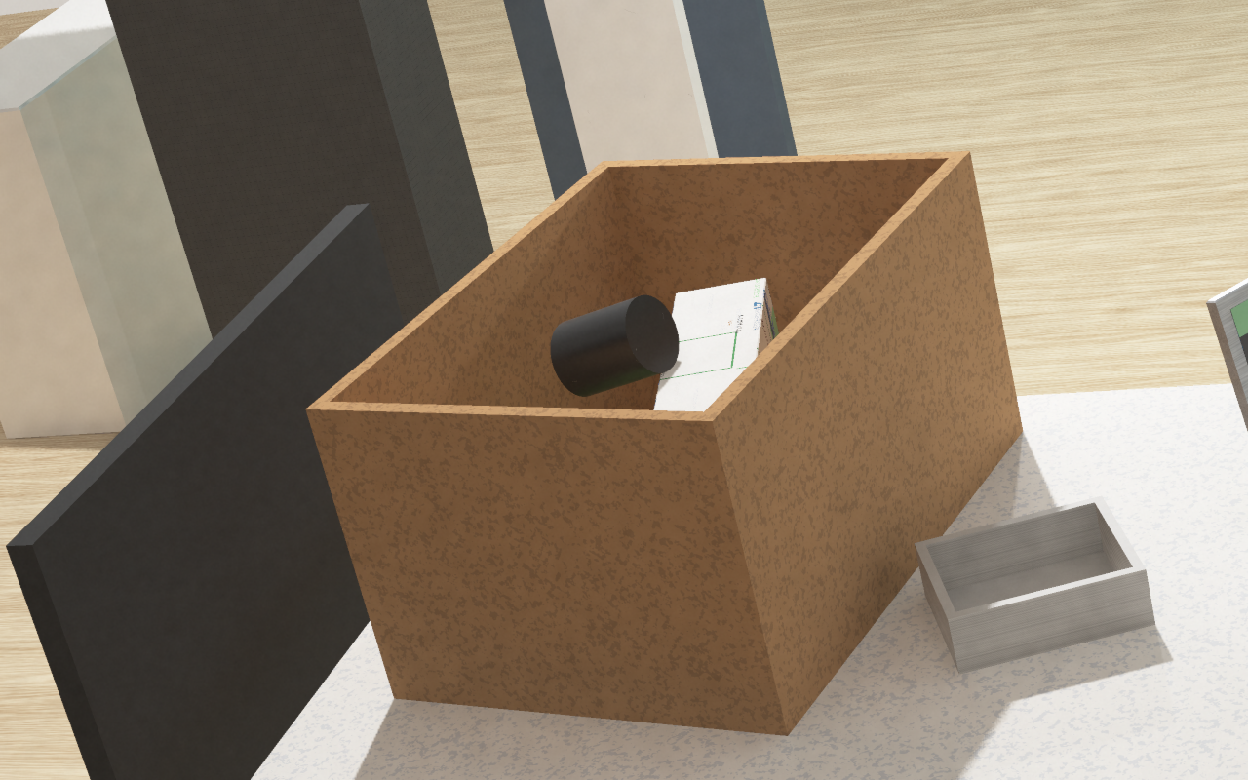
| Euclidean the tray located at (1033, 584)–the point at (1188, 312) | 7.7 feet |
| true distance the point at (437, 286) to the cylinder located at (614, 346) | 7.6 feet |
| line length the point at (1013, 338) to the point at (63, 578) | 8.3 feet |
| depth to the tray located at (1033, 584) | 6.0 feet |
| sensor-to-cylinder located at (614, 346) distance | 6.0 feet |
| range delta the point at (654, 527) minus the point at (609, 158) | -5.8 feet |
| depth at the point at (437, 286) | 13.5 feet |
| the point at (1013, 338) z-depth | 13.6 feet |
